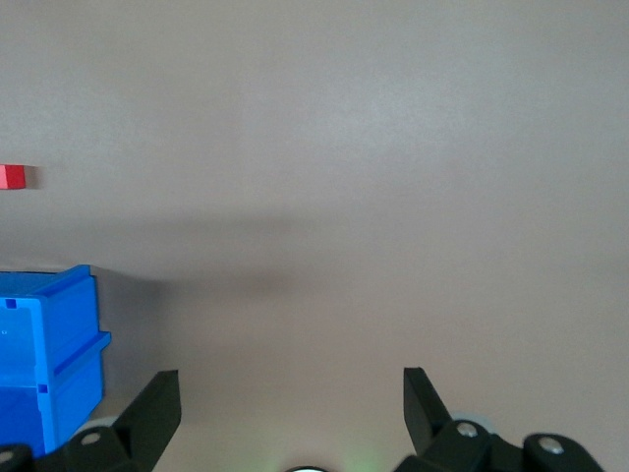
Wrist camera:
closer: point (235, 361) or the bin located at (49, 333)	the bin located at (49, 333)
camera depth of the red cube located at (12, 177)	56 centimeters
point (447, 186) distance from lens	57 centimeters
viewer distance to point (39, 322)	47 centimeters
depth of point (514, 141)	55 centimeters
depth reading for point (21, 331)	63 centimeters
